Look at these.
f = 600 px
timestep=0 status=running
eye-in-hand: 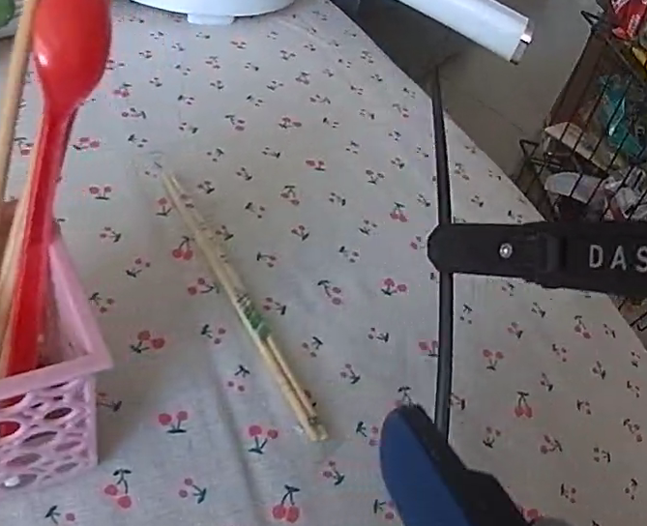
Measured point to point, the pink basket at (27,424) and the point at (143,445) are 8.2 centimeters apart.
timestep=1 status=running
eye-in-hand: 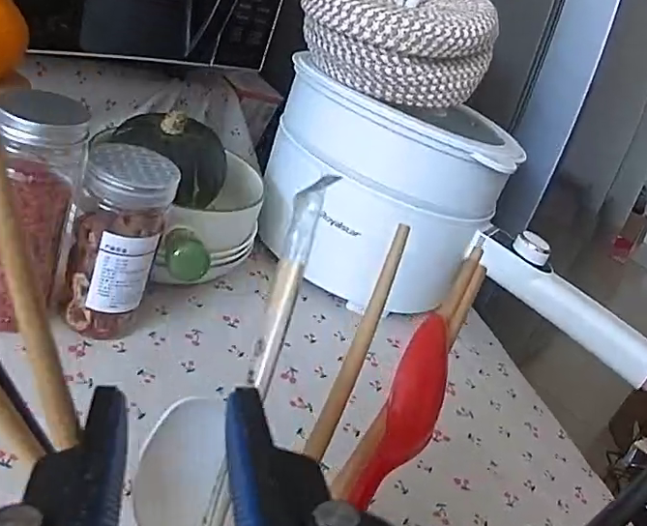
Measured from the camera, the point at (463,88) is 46.4 centimeters away.
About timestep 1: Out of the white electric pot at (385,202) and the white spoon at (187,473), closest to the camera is the white spoon.
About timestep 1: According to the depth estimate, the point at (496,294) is 74.1 centimeters from the camera.
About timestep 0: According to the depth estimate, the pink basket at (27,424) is 17.4 centimeters from the camera.
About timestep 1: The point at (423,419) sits 16.0 centimeters from the camera.
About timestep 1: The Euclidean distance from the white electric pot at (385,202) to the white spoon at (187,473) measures 35.4 centimeters.
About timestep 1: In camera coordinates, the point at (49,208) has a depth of 31.5 centimeters.
